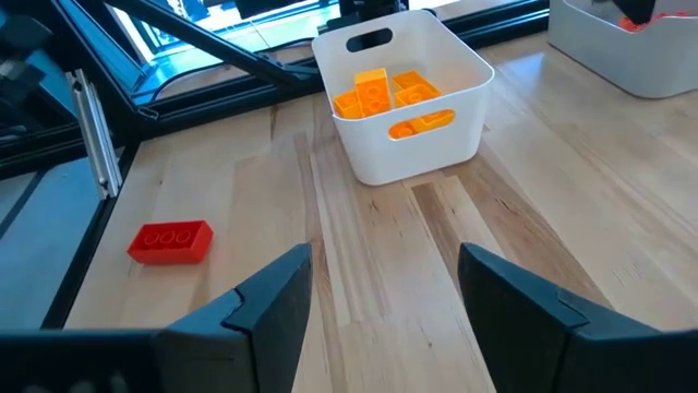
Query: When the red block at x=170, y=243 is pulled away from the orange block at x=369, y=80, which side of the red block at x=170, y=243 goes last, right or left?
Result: right
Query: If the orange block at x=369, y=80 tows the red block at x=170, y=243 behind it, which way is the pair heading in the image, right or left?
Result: right
